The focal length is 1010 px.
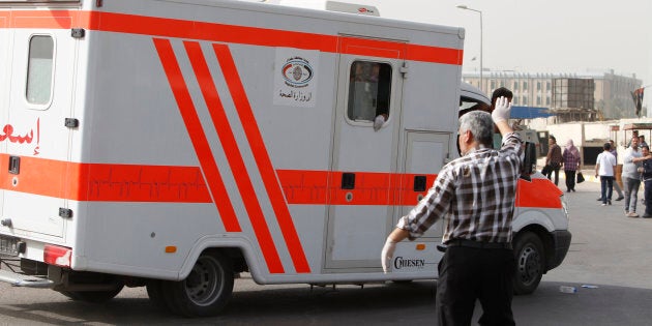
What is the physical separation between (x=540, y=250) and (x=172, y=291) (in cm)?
428

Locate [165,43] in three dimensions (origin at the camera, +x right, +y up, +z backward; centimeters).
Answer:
(-128, 95, -808)

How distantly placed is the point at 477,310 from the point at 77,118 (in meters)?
4.30

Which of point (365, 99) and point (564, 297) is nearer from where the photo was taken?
point (365, 99)

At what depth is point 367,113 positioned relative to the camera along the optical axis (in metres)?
9.23

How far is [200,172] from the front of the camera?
829cm

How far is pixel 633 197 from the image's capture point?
880 inches

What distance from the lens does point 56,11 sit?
7996 millimetres

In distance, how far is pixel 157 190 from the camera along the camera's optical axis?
8.09m

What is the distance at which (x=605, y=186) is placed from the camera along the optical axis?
2552 cm

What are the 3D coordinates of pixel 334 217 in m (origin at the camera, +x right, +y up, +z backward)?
(0.08, -0.49, -9.03)

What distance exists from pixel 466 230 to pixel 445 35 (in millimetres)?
4380

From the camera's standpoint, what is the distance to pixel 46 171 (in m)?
8.00

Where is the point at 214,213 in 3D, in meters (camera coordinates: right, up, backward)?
(-0.92, -0.42, -8.39)

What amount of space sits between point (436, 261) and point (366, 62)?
2068mm

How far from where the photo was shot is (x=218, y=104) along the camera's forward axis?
27.5 feet

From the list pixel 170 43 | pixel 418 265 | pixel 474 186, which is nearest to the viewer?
pixel 474 186

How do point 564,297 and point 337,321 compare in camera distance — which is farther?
point 564,297

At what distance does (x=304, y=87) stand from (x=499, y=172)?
11.4 ft

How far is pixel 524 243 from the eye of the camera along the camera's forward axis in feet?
34.9

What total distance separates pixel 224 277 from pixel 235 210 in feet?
1.95

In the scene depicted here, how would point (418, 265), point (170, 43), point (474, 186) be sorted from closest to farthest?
point (474, 186) → point (170, 43) → point (418, 265)

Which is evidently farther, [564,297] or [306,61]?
[564,297]
